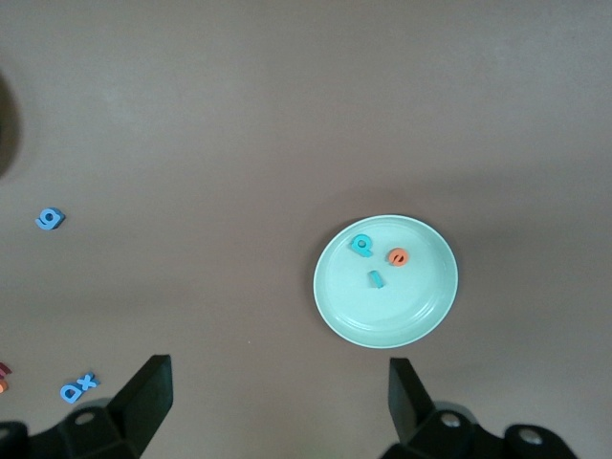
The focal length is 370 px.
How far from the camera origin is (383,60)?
1.489ft

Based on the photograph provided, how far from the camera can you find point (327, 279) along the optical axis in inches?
20.54

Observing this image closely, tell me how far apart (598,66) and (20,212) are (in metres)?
0.78

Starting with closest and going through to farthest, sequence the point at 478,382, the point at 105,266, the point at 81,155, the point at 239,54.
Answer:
1. the point at 239,54
2. the point at 81,155
3. the point at 105,266
4. the point at 478,382

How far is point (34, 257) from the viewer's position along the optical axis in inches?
20.58

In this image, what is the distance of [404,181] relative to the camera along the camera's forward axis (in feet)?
1.62

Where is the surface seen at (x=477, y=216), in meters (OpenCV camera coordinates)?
(0.233, -0.020, 0.507)

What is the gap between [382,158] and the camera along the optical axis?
486 millimetres

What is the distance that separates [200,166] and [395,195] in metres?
0.26

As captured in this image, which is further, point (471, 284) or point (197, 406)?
point (197, 406)

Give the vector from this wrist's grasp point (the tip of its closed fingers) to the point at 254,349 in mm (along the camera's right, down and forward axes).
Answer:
(-71, 121, 399)

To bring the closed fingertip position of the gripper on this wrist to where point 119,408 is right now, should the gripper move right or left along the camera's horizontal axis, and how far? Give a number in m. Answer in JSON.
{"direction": "left", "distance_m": 0.048}

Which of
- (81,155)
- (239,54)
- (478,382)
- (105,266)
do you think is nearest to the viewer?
(239,54)

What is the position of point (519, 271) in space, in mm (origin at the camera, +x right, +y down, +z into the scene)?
(304, 58, 528)

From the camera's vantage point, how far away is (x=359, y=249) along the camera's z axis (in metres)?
0.51

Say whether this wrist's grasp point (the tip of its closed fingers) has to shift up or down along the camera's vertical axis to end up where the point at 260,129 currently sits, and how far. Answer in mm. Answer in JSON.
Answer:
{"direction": "up", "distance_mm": 190}

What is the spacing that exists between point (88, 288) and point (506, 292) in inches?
24.01

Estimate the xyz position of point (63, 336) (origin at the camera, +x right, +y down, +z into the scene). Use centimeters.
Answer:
(-37.2, 16.0, 55.7)

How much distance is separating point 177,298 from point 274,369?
18.4 cm

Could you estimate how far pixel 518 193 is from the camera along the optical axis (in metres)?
0.50

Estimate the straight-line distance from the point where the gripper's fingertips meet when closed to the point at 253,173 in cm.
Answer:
35.9

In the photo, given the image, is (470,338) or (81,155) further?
(470,338)

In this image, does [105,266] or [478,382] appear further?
[478,382]

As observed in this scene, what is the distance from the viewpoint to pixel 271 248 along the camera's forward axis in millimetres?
519

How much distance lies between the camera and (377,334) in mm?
542

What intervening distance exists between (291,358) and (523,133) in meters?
0.45
